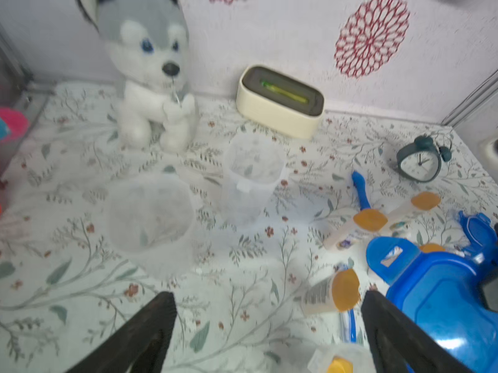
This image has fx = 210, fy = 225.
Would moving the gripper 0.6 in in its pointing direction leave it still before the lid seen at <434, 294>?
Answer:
yes
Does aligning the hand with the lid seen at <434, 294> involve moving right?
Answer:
yes
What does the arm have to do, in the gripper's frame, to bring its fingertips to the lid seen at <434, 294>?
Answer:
right: 4.0 in, down: 1.2 in, forward: 1.0 in
